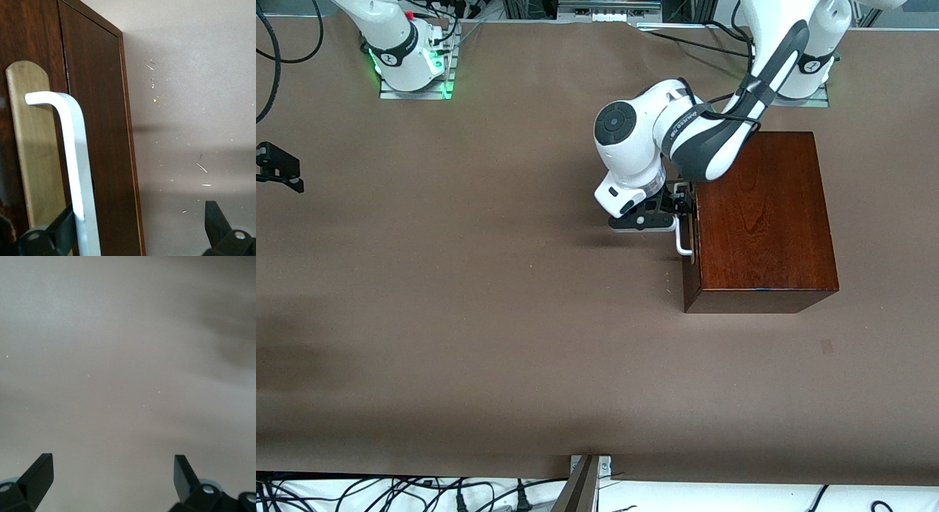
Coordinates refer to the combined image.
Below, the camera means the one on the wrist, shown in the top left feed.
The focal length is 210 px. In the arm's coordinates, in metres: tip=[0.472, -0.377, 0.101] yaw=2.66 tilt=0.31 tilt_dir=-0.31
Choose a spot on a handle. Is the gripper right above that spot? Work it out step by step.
Handle: pixel (75, 160)
Going straight down, the gripper lands at: (175, 166)
Gap right in the picture ≈ -0.026 m
Gap up in the picture ≈ 0.051 m
Picture right, in the arm's axes = (cos(yaw), sin(yaw)) = (cos(2.66), sin(2.66)) = (-0.886, 0.463)
Picture up, in the arm's axes = (-sin(yaw), cos(yaw)) = (-0.463, -0.886)
Move = gap right × picture right + gap up × picture up = -0.026 × (-0.886, 0.463) + 0.051 × (-0.463, -0.886) = (-0.001, -0.057) m
Target = tip + move = (0.472, -0.377) + (-0.001, -0.057) = (0.471, -0.434) m
Distance to move = √((-0.001)² + (-0.057)²) = 0.057 m
Lined up (within 0.02 m)? 0.057 ≥ 0.02, so no
